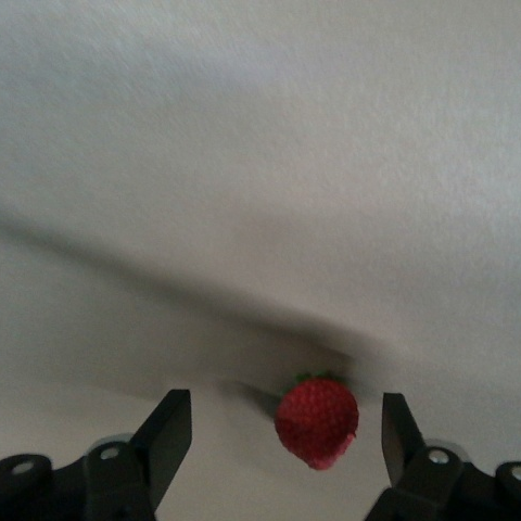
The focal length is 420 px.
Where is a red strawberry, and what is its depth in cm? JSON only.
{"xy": [317, 413], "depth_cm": 14.9}
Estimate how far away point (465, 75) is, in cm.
13.7
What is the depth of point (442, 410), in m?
0.172
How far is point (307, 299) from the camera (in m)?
0.157
